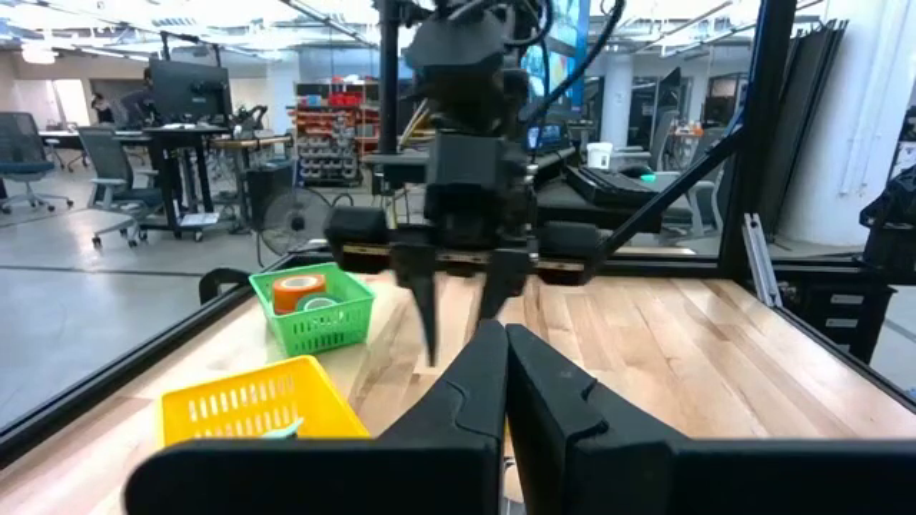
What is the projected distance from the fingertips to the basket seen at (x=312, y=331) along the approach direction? 12.6 inches.
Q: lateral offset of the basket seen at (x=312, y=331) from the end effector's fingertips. 6.4 inches to the left.
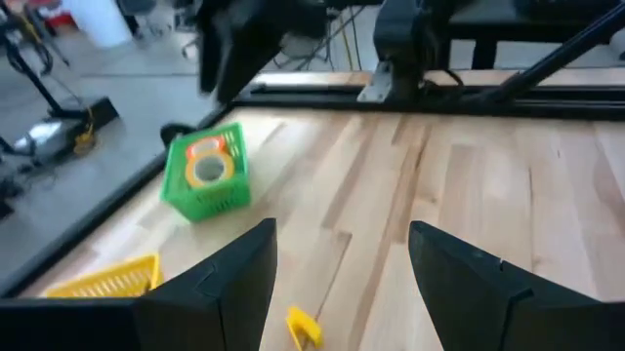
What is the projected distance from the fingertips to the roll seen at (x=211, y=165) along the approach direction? 12.4 inches.
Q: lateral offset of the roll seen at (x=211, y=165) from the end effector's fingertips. 6.0 inches to the left.
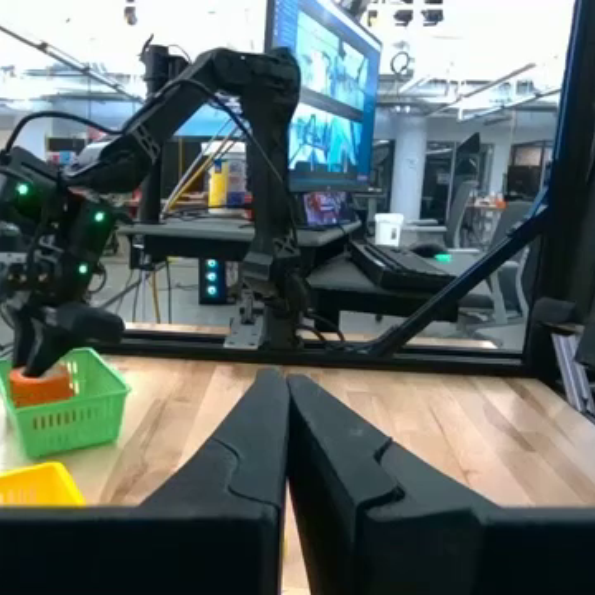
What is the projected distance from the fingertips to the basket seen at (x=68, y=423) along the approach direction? 12.5 inches.
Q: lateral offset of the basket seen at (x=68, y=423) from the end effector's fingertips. 6.4 inches to the left.
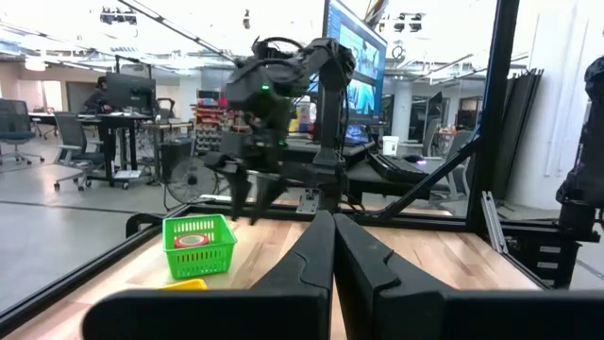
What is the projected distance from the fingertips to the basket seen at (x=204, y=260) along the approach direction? 12.0 inches.
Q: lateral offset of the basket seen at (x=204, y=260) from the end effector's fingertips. 6.6 inches to the left.
